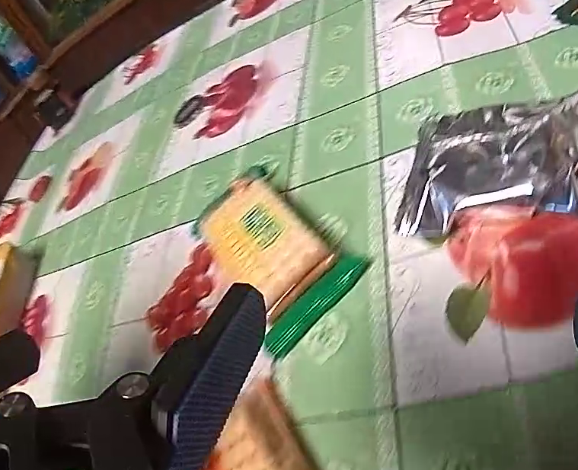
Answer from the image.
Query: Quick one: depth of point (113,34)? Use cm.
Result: about 129.0 centimetres
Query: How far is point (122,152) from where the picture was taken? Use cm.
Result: about 45.5 centimetres
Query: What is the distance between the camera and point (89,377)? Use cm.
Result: about 29.6 centimetres
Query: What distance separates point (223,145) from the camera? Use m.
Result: about 0.350 metres
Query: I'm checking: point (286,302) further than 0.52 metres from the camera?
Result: no
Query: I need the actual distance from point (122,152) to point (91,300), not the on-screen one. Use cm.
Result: about 17.4 centimetres
